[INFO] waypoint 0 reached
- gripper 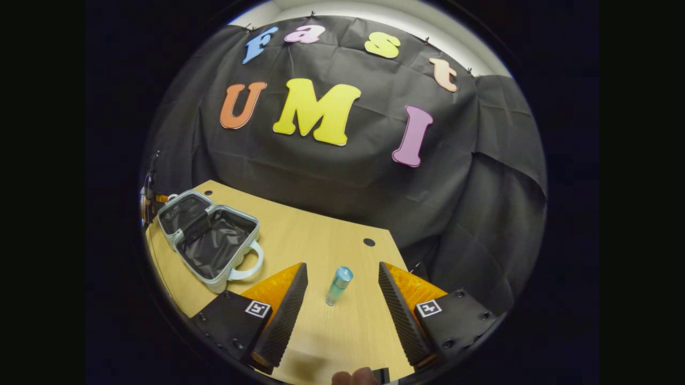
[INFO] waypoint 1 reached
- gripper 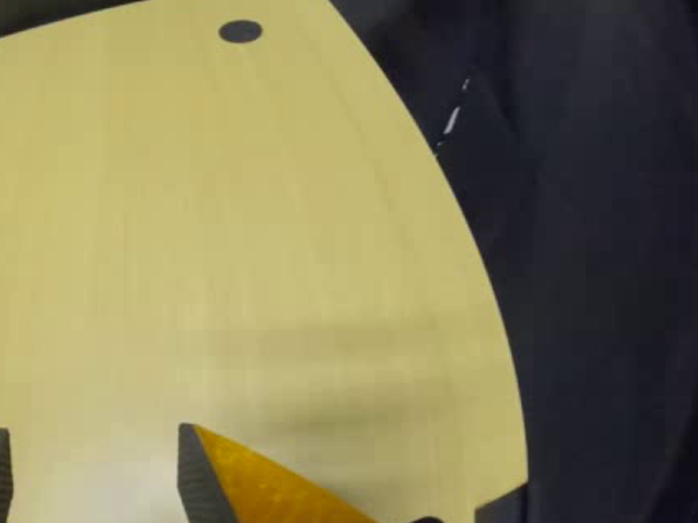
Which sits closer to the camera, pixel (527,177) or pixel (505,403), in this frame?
The closer one is pixel (505,403).
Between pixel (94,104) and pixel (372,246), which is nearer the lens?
Pixel (372,246) is closer to the camera.
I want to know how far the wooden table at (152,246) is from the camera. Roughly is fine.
The camera is 0.37 m from the wooden table at (152,246).
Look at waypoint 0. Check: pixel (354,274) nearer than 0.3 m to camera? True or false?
False
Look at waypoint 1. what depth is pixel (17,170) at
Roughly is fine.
It's about 0.41 m away.
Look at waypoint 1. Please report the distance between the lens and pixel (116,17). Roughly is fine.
Around 0.58 m.
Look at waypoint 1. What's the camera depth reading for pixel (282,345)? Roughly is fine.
0.34 m from the camera.
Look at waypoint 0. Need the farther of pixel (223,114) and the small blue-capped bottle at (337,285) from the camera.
My answer is pixel (223,114).
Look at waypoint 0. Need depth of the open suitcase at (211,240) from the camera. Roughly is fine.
Roughly 0.40 m.
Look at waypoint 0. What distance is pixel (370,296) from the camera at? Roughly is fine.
Roughly 0.38 m.
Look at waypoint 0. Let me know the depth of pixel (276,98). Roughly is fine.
About 0.64 m.
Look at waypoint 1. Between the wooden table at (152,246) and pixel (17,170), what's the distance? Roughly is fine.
They're about 0.19 m apart.
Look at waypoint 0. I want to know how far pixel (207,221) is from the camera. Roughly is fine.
0.46 m.
